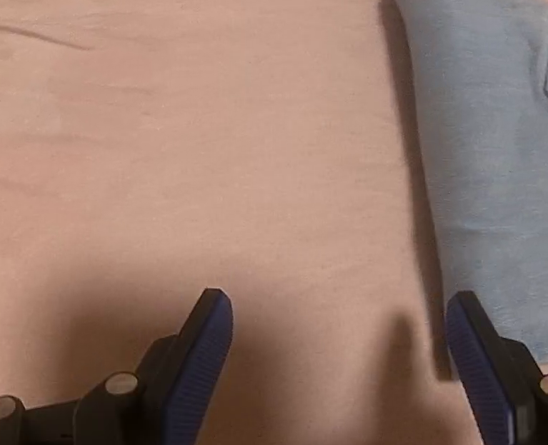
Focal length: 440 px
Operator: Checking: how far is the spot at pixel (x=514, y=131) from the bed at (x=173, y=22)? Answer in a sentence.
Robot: In the real scene, the spot at pixel (x=514, y=131) and the bed at (x=173, y=22) are separated by 154 mm, point to point.
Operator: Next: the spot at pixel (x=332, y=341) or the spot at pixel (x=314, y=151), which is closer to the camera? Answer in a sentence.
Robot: Weighing the spot at pixel (x=332, y=341) against the spot at pixel (x=314, y=151) for camera distance, the nearer is the spot at pixel (x=332, y=341).
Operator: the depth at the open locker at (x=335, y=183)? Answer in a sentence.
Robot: This photo doesn't show any open locker.
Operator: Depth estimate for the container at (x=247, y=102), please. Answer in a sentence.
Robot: I can't tell, because I don't see any container.
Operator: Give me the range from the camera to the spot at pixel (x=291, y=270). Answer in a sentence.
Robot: In camera coordinates, the spot at pixel (x=291, y=270) has a depth of 143 mm.
